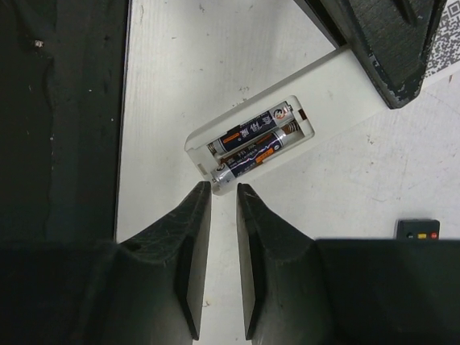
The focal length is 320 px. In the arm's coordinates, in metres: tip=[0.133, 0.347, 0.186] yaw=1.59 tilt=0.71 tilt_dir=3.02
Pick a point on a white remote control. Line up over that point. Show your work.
White remote control: pixel (339, 92)
Going straight down, the gripper lands at: (218, 180)
Gap right in the image ≈ 0.060 m
Gap up in the image ≈ 0.047 m
Image right, in the arm's axes = (cos(yaw), sin(yaw)) = (cos(1.59), sin(1.59)) = (-0.019, 1.000)
Image up, in the arm's axes = (-sin(yaw), cos(yaw)) = (-1.000, -0.019)
Move = gap right × image right + gap up × image up = 0.060 × (-0.019, 1.000) + 0.047 × (-1.000, -0.019) = (-0.048, 0.059) m
New position = tip + move = (0.133, 0.347) + (-0.048, 0.059) = (0.085, 0.406) m
Distance to move = √((-0.048)² + 0.059²) = 0.076 m
Lined up to begin with (within 0.02 m)? 0.076 ≥ 0.02, so no
